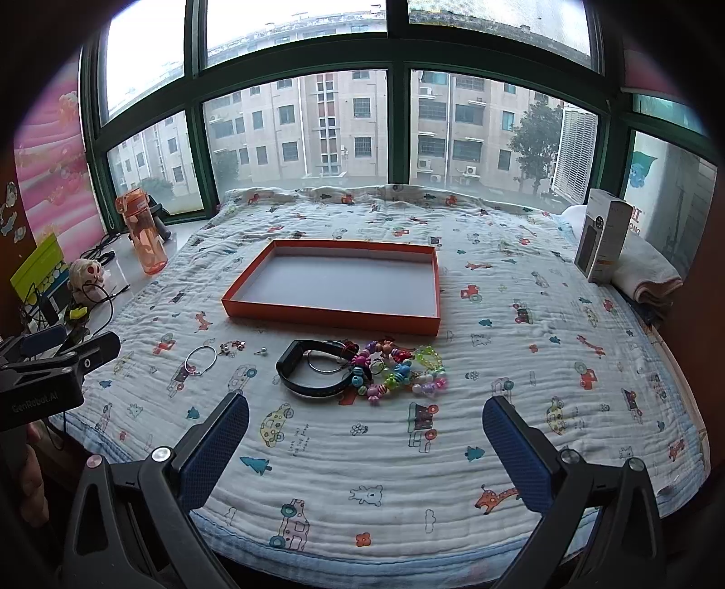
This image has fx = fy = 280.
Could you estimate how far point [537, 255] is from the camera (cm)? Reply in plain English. Point [537, 255] is at a depth of 49.8 centimetres.
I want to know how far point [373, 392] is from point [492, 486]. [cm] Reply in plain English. The actual distance between point [373, 392] and point [492, 486] is close to 14.9 centimetres.
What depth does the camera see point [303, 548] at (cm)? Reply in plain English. Relative to the camera, point [303, 548] sits at a depth of 15.3 centimetres.
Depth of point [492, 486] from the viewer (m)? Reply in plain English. The camera is separated from point [492, 486] by 0.189 metres.
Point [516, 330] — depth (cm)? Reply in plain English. The distance from the camera to point [516, 330] is 33.7 centimetres.
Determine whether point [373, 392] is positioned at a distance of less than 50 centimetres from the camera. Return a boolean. True
